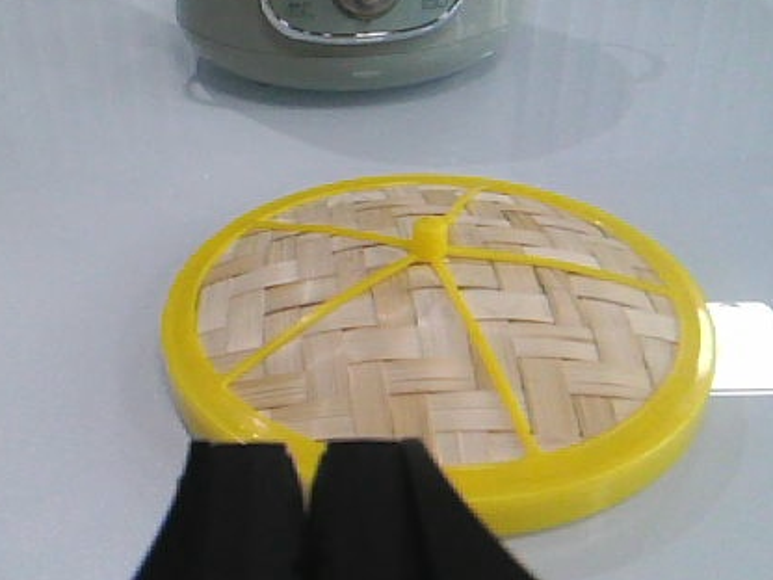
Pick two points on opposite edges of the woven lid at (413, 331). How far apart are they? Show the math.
Physical span ≈ 21.7 cm
Opposite edges: (183, 266), (700, 413)
Span in the image = sqrt((700 - 183)^2 + (413 - 266)^2) = 537 px
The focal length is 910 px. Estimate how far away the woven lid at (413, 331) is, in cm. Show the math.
Distance from the camera = focal length * physical span / span in the image = 910 * 21.7 / 537 = 36.8 cm
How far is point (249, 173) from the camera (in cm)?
53.2
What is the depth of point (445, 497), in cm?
9.8
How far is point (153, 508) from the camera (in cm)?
32.2
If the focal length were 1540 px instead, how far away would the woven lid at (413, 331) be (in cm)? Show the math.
Distance from the camera = focal length * physical span / span in the image = 1540 * 21.7 / 537 = 62.2 cm
